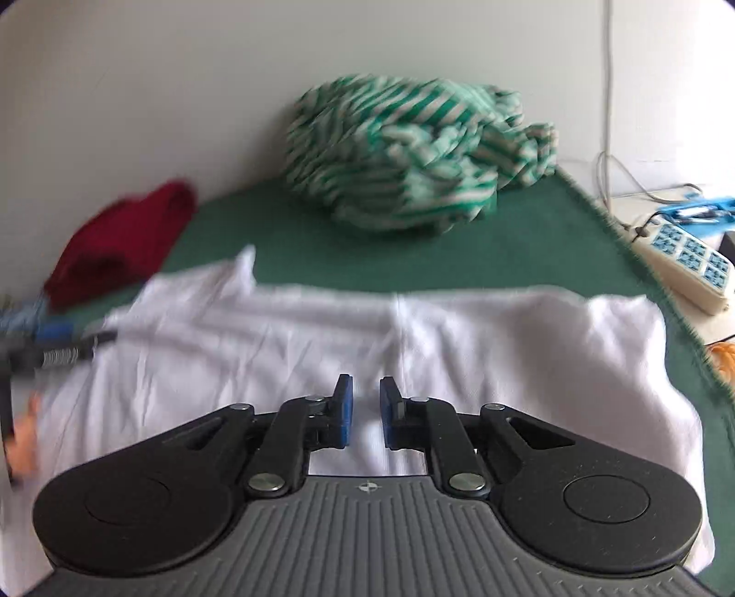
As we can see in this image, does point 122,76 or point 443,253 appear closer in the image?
point 443,253

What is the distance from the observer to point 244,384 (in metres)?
0.193

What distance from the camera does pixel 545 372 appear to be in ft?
0.491

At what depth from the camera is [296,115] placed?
39.5cm

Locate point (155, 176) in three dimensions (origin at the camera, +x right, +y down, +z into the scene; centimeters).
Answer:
(-35.1, -20.1, 44.9)

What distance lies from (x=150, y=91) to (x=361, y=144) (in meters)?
0.367

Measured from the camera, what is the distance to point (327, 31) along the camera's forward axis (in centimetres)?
32.5

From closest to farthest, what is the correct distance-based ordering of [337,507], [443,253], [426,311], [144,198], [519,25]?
[337,507]
[426,311]
[443,253]
[519,25]
[144,198]

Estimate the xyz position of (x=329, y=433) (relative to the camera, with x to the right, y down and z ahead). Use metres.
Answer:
(-0.010, 0.035, 0.083)

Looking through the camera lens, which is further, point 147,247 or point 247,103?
point 247,103

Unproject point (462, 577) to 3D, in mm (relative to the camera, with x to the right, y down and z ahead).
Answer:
(13, 40, 35)

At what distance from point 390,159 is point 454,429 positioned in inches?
9.63

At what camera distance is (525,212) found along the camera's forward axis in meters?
0.257

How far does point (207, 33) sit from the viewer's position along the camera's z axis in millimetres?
309

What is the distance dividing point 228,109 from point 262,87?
6.0 cm

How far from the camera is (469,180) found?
24.8 cm

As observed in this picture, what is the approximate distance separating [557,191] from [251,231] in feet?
1.040

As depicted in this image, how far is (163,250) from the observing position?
14.18 inches

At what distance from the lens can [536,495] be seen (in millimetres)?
49

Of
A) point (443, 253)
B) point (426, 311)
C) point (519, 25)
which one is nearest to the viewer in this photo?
point (426, 311)

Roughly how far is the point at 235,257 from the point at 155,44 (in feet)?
1.196

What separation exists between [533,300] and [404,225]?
0.404 ft

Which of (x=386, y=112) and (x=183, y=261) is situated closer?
(x=386, y=112)
